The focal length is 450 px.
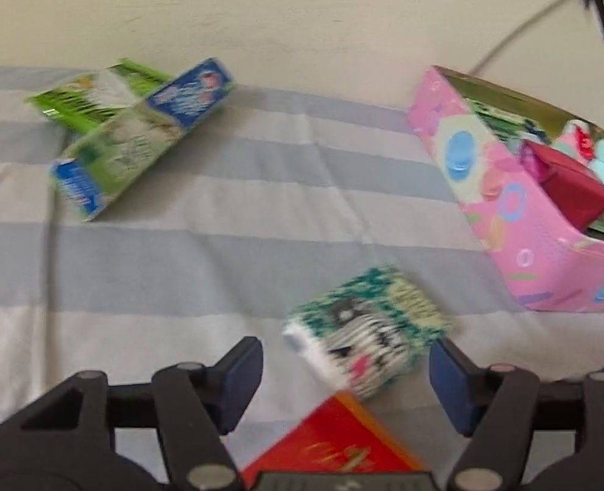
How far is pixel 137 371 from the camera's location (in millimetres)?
195

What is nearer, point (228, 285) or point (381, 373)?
point (381, 373)

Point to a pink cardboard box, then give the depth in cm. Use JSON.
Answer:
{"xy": [512, 214], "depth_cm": 31.0}

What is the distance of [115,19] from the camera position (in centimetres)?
37.6

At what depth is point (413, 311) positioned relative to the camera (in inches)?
9.32

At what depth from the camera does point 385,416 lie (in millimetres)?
211

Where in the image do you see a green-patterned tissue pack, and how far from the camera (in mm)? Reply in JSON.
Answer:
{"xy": [368, 328], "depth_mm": 221}

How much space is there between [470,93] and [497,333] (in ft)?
1.115

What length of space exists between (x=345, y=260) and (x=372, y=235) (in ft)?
0.119

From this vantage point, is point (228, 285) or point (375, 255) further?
point (375, 255)

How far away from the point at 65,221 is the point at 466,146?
1.065 ft

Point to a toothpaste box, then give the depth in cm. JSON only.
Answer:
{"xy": [136, 136], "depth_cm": 26.8}

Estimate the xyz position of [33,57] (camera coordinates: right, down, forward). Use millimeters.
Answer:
(-278, -188, 374)

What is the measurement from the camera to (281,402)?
8.05 inches

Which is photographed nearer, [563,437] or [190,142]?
[563,437]

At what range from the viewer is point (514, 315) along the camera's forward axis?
28.9 centimetres

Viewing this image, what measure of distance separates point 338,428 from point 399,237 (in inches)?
6.81

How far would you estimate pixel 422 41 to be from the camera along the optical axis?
0.465 metres

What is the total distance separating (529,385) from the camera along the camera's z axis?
0.287ft

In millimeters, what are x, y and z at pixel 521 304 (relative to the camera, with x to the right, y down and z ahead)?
(157, 43, 299)
